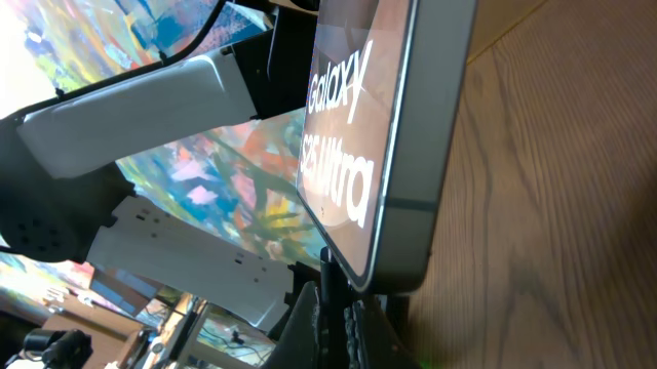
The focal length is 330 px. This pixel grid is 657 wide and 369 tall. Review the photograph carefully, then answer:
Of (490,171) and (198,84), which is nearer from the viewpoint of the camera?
(198,84)

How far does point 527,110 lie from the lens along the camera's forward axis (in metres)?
0.463

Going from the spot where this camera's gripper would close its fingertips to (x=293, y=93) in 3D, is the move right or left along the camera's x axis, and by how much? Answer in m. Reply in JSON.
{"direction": "left", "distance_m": 0.024}

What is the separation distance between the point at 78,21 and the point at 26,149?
2.783ft

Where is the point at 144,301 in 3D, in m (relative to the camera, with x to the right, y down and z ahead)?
(-1.105, 0.726, 2.016)

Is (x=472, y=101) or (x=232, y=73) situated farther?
(x=472, y=101)

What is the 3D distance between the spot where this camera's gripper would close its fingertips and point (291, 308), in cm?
28.2

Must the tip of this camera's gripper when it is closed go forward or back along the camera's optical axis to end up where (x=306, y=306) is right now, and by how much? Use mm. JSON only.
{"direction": "back", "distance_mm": 19}

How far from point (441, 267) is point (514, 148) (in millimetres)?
187

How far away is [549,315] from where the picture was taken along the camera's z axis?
294 mm

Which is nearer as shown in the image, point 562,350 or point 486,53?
point 562,350

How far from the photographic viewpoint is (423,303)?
428 millimetres

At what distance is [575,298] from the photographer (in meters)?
0.285

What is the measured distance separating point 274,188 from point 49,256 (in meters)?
0.899

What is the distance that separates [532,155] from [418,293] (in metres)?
0.229

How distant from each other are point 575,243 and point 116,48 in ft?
3.578

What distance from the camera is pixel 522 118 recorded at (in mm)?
462

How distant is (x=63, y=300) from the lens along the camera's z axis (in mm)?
3259

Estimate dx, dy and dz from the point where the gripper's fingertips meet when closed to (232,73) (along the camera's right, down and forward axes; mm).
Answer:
(-67, -115, 146)

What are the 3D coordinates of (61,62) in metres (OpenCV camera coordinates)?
(-0.789, -0.362, 0.984)

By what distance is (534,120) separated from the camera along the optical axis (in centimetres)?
44.1

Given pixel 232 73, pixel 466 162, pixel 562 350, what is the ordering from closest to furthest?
pixel 232 73, pixel 562 350, pixel 466 162

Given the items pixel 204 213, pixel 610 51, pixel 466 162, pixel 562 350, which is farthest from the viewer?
pixel 204 213

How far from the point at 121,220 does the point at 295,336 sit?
0.306 m

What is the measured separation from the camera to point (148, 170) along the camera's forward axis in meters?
1.305

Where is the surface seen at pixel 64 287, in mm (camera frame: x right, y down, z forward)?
(-2327, 932, 2935)

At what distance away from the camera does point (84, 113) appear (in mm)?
248
